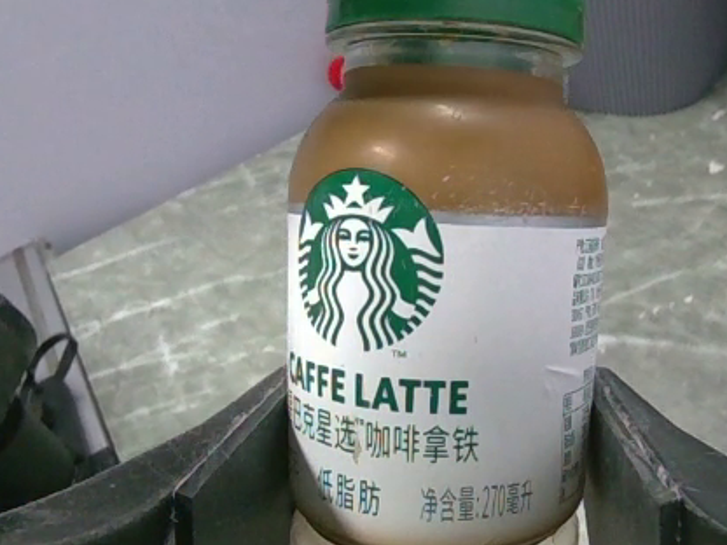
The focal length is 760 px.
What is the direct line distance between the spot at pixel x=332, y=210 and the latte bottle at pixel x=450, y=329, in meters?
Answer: ~0.023 m.
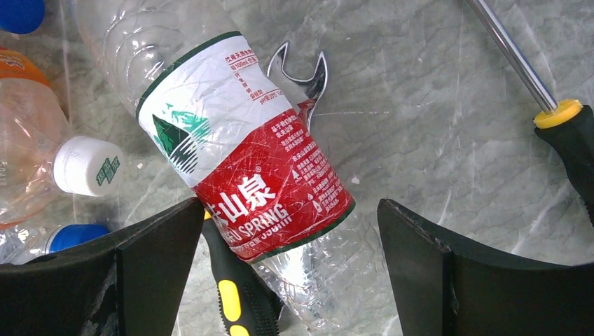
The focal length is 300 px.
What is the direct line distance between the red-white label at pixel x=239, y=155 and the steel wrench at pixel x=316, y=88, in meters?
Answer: ~0.070 m.
